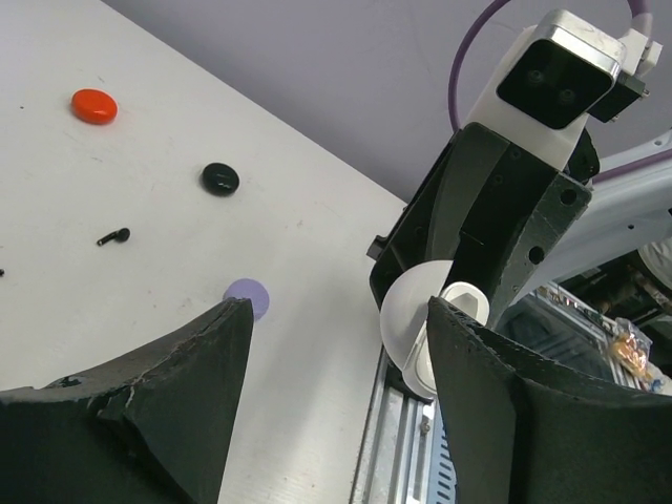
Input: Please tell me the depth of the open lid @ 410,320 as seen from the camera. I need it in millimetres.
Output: Roughly 165 millimetres.
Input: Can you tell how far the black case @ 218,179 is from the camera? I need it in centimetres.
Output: That's 53.4 centimetres.
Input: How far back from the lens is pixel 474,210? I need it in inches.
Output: Close to 8.6 inches.
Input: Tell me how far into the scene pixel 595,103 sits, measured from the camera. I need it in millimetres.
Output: 196 millimetres from the camera.
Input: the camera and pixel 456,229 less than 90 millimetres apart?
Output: no
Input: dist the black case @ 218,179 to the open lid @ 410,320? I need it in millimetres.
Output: That's roughly 430 millimetres.
